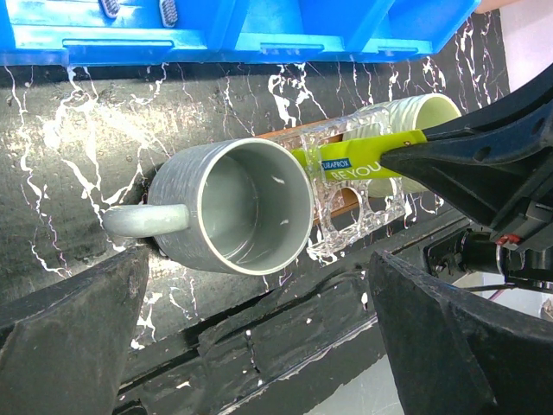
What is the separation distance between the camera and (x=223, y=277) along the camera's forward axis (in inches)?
13.93

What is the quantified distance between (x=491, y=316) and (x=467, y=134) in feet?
0.49

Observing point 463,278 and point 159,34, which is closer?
point 159,34

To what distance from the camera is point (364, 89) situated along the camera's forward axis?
1.542 ft

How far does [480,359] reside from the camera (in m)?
0.07

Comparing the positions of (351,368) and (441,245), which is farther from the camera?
(441,245)

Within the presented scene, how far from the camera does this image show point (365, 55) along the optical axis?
40.9 cm

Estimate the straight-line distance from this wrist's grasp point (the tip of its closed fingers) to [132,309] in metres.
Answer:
0.05

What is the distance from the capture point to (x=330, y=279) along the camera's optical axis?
1.436ft

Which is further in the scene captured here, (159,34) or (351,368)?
(351,368)

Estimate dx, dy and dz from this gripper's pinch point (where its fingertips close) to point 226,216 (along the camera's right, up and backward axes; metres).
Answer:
(-0.035, 0.011, -0.171)

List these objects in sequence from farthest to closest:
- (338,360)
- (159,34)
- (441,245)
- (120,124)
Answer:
(441,245)
(338,360)
(120,124)
(159,34)

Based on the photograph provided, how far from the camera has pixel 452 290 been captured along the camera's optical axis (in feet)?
0.32

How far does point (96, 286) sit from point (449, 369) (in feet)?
0.30

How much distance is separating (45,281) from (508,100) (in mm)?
316

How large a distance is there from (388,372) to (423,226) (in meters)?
0.21

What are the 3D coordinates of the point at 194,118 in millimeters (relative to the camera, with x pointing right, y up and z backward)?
(-75, 81, -339)

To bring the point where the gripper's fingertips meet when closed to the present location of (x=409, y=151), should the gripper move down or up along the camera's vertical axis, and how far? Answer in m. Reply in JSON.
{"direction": "up", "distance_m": 0.053}

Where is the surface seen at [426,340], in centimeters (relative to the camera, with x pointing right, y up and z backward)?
(3.9, -3.5, -9.8)

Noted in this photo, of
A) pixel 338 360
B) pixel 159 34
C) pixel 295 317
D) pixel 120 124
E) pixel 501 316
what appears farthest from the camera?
pixel 338 360

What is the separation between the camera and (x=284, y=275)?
395 mm

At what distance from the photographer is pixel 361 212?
1.025 feet

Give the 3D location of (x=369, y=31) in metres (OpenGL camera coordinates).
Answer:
(0.089, 0.170, -0.363)

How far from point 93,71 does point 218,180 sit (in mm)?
130

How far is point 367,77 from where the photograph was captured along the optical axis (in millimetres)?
474

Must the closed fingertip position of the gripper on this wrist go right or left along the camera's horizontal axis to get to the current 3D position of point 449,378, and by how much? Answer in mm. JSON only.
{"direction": "right", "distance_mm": 48}

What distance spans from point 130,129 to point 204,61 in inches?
3.32
